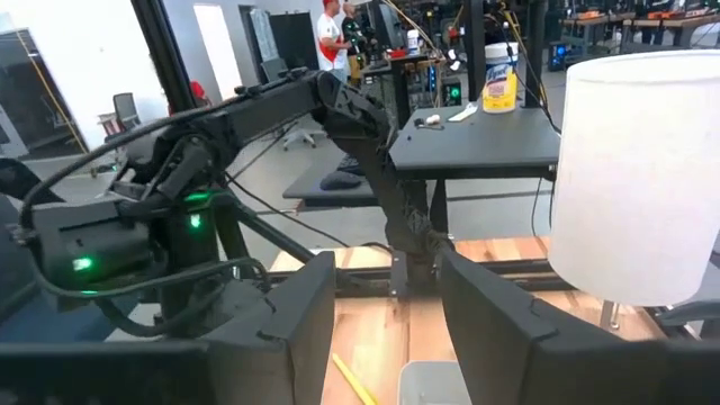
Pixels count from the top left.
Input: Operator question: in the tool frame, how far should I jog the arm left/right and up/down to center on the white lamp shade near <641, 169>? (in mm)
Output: It's 255 mm to the right and 30 mm down in the gripper's frame.
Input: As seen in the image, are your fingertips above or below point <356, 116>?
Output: In the image, the fingertips are below point <356, 116>.
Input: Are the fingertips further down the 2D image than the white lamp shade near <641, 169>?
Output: Yes.
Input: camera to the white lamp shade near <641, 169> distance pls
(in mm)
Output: It's roughly 336 mm from the lens.
